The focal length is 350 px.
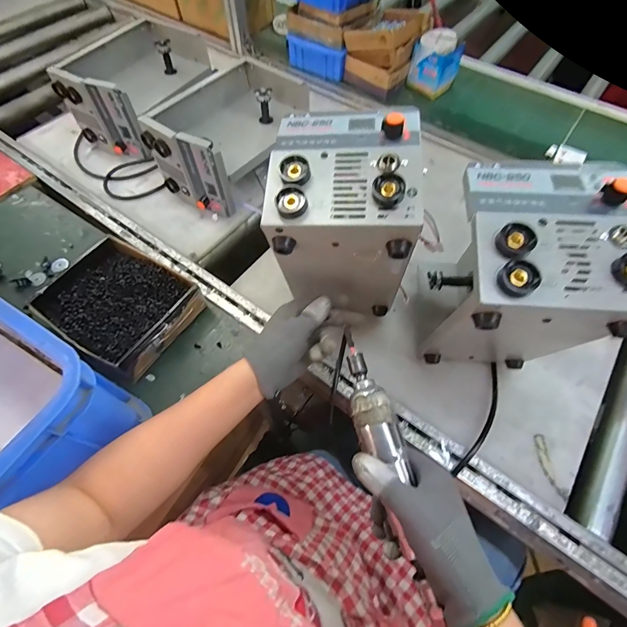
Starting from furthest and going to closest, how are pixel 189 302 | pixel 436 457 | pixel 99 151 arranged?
pixel 99 151
pixel 189 302
pixel 436 457

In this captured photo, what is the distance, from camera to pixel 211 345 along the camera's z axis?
0.56 m

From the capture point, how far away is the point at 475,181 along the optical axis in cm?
35.6

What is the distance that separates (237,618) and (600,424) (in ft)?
2.02

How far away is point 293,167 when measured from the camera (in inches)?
14.03

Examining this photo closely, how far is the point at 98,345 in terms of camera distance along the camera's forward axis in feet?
1.66

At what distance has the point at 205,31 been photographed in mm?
1144

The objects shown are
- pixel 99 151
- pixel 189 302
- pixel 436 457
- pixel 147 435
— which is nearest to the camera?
pixel 147 435

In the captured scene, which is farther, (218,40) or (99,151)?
(218,40)

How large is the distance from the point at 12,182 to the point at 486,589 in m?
1.02

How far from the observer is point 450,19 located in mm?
1271

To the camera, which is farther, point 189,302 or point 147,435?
point 189,302

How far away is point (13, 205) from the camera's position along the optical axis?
708 millimetres

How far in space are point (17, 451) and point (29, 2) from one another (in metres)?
1.61

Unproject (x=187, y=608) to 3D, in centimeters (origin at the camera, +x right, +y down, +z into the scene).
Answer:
(-7.6, 17.7, 21.2)

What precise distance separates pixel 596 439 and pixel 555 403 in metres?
0.10

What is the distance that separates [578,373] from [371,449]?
1.393 feet

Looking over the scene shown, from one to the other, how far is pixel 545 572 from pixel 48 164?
5.295 ft

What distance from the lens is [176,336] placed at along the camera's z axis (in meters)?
0.56

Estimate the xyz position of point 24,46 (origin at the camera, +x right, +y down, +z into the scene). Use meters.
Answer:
(-0.894, -0.826, 1.095)

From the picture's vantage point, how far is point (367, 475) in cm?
29.2

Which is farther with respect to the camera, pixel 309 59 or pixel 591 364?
pixel 309 59

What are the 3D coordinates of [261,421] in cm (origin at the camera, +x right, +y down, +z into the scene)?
(-16.5, 34.3, 112.7)
